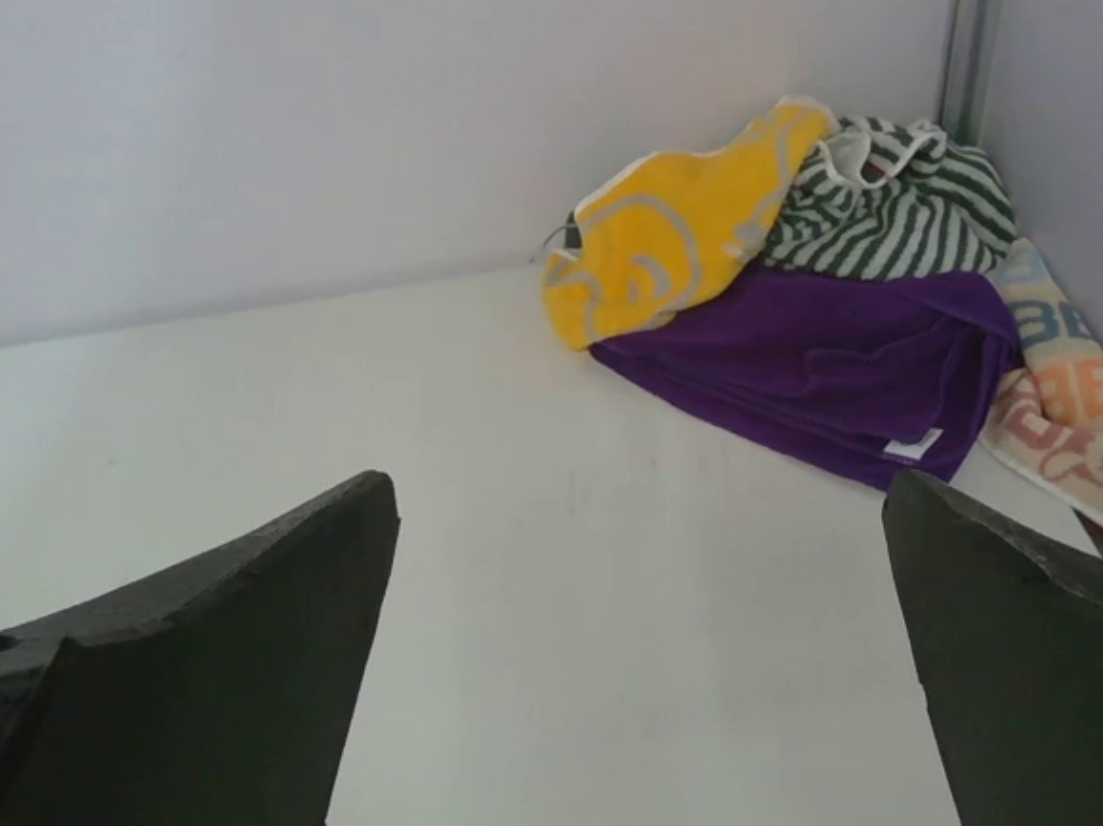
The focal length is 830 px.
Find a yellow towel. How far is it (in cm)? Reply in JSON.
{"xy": [678, 220], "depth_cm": 62.0}
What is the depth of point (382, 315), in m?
0.710
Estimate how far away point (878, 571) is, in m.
0.467
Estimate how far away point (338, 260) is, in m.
0.715
